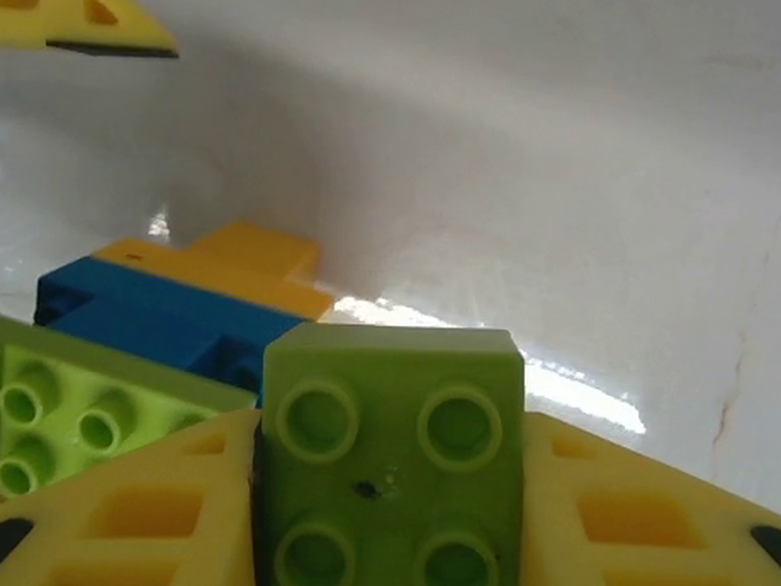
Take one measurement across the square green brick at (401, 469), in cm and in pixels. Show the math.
True size ≈ 3.0 cm
Opposite edges: (264, 467), (522, 471)
Size in pixels = √((522 - 264)² + (471 - 467)²) = 258 px
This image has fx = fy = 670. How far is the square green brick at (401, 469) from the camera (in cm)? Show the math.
Depth = focal length · true size / size in pixels = 670 · 3.0 / 258 = 7.8 cm
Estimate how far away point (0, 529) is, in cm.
6.2
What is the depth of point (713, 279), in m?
0.20
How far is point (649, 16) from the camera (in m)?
0.19
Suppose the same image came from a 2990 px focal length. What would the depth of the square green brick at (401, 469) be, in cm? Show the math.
Depth = focal length · true size / size in pixels = 2990 · 3.0 / 258 = 34.8 cm
